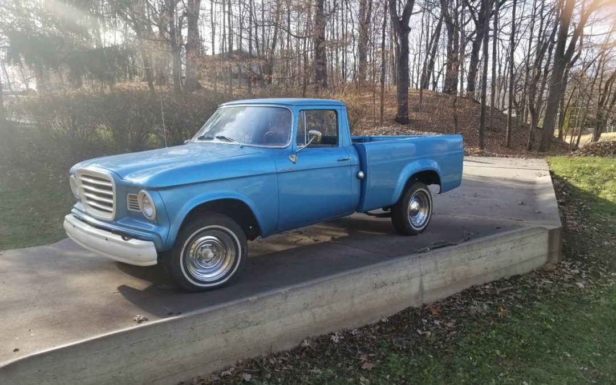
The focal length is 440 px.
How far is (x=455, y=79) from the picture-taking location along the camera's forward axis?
2242 centimetres

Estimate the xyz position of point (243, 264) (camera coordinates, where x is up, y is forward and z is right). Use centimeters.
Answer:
(-71, 436, -64)

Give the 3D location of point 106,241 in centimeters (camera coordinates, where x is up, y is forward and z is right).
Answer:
(-43, 391, -177)

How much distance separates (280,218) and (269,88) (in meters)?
12.0

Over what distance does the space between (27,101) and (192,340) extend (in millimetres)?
8815

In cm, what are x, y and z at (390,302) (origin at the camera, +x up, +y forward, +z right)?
(-117, 473, 88)

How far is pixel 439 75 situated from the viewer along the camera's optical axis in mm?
38031

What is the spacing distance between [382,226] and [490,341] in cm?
266

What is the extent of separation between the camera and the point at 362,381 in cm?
364

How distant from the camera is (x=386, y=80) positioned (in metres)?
35.8

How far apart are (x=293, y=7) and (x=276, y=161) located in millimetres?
16240

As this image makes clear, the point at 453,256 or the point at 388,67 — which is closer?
the point at 453,256

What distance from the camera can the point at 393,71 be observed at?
39.7 meters

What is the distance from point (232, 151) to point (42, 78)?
1067 cm

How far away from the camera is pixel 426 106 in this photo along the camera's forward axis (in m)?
28.7

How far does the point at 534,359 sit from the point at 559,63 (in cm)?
2068

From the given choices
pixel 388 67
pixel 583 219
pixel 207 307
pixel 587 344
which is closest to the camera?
pixel 207 307

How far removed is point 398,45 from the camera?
24500mm

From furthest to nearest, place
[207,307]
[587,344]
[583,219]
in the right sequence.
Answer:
[583,219]
[587,344]
[207,307]

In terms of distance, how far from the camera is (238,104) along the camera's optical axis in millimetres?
5379

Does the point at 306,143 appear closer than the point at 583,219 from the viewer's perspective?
Yes

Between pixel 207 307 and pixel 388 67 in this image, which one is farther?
pixel 388 67

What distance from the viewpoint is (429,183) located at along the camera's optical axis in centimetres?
660
